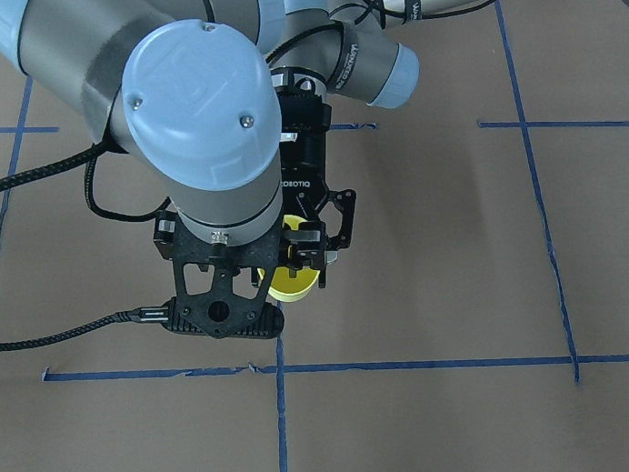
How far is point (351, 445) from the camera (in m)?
0.793
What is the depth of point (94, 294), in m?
0.870
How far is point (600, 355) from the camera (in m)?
0.861
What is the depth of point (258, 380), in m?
0.823
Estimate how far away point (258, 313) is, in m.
0.439
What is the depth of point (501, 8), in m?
1.125
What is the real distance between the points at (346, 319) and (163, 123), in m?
0.592
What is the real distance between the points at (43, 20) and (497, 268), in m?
0.715
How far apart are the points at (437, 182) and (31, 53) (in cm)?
70.7
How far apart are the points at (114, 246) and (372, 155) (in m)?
0.412
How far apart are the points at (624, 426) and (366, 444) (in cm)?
34.1
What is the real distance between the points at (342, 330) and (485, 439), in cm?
23.5
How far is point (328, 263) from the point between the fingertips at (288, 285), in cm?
4.8
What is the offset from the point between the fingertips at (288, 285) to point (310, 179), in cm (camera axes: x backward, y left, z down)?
-0.5, -2.3, -11.3
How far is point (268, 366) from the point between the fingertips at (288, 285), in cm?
20.3
